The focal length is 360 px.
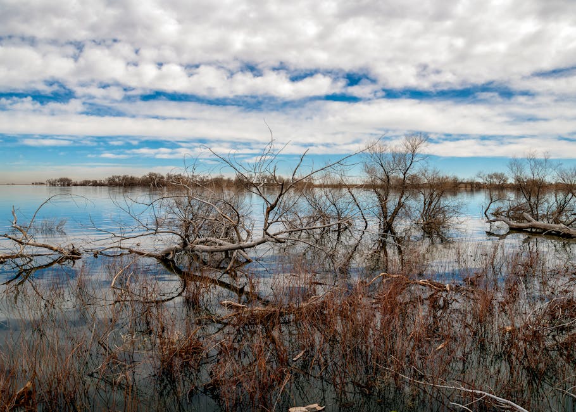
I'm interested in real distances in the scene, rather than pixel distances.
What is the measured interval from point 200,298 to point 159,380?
12.0 ft

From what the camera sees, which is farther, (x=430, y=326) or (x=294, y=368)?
(x=430, y=326)

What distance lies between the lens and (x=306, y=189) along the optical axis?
23.7 metres

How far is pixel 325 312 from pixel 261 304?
194 centimetres

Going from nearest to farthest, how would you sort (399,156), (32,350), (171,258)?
(32,350), (171,258), (399,156)

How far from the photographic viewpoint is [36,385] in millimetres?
4406

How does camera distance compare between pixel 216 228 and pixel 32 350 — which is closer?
pixel 32 350

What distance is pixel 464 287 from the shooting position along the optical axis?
859 cm

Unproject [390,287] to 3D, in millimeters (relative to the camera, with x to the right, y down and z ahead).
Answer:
(1887, 1492, 6590)

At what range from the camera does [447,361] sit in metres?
4.92

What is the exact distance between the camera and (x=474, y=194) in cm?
7512

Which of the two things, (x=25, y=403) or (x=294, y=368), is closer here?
(x=25, y=403)

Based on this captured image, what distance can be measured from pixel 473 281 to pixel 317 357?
17.8ft

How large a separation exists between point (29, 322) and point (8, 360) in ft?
8.71

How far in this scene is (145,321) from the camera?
663 centimetres

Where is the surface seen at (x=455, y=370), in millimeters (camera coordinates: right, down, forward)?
(2347, 2303, 5035)

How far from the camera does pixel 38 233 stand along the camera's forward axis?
746 inches

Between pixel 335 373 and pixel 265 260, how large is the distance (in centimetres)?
913

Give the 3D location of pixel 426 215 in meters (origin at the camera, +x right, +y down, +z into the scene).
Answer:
(10.99, 0.73, 28.41)

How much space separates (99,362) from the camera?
17.0ft

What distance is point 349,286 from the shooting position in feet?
30.9

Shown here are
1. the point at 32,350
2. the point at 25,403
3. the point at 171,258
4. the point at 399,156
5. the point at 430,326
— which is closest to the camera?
the point at 25,403

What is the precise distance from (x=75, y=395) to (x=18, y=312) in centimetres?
446
